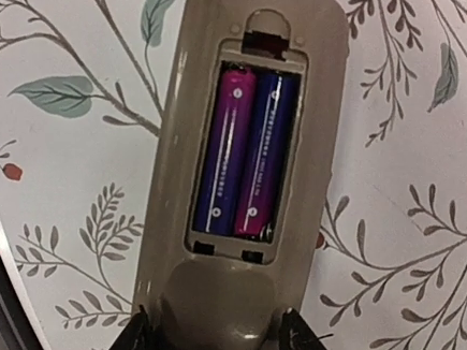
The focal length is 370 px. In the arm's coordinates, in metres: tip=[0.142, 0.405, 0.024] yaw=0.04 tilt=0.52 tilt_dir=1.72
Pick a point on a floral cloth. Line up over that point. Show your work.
Floral cloth: pixel (431, 294)
Where the gripper would land: (214, 326)
Offset right in the image ≈ 0.076 m
Offset up in the image ≈ -0.004 m
Image right, in the arm's axes = (cos(yaw), sin(yaw)) = (cos(0.04), sin(0.04)) = (0.999, 0.040)
Image up, in the arm's axes = (-sin(yaw), cos(yaw)) = (-0.040, 0.999)
Move = offset right · image right + offset up · image up = 0.076 · (0.999, 0.040) + (-0.004) · (-0.040, 0.999) = (0.076, -0.001) m
New position = tip + move = (0.142, 0.405) + (0.076, -0.001) = (0.218, 0.404) m
Length of the move = √(0.076² + (-0.001)²) = 0.076 m
Already lined up (within 0.02 m)? 0.076 ≥ 0.02, so no
